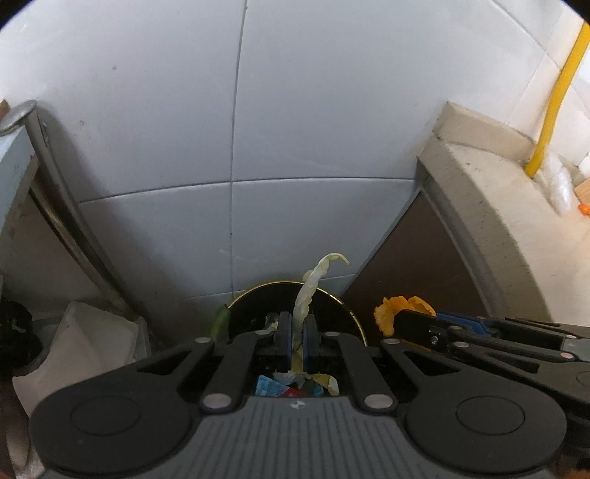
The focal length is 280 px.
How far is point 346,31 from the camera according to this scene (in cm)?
14.7

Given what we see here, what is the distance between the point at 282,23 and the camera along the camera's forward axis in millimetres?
135

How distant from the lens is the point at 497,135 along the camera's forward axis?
241 mm

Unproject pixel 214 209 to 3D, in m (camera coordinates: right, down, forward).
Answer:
(-0.085, -0.047, 0.277)

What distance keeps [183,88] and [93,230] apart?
18.8 centimetres

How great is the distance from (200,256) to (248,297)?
10.2 cm

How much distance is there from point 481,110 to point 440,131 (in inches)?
2.80

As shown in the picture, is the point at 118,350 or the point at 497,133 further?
the point at 118,350

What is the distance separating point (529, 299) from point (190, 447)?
24.2cm

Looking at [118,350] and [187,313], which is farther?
[187,313]

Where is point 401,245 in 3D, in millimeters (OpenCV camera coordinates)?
(147, -13, 364)

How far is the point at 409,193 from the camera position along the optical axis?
0.331 meters

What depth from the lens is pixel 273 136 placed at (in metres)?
0.218

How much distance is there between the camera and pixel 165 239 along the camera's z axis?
0.292 meters

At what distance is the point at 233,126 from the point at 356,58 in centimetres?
11.2

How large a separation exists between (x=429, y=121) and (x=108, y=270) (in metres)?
0.395

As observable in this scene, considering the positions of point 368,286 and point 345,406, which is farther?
point 368,286

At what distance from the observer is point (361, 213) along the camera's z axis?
34.3cm

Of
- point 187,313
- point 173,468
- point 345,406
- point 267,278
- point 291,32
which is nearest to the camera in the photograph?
point 173,468

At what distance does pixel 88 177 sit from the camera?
189 mm

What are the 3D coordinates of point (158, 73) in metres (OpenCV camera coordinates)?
(-0.095, -0.125, 0.142)

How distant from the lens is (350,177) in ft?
0.934

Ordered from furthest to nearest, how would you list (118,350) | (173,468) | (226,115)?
(118,350) → (226,115) → (173,468)
